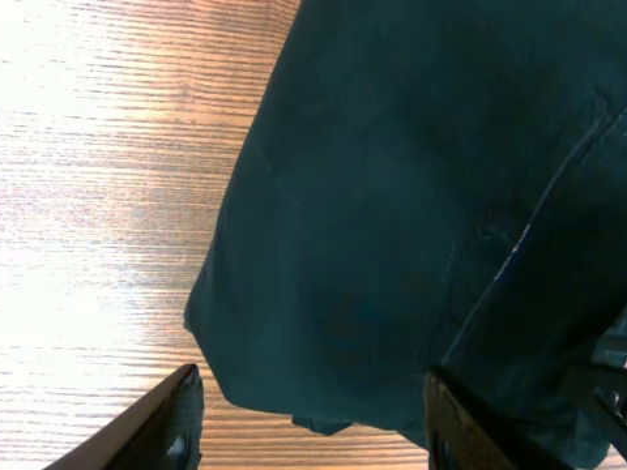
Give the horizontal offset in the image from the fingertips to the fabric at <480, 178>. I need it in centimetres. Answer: 8.6 to the right
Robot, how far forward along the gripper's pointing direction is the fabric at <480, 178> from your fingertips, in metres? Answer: 0.142
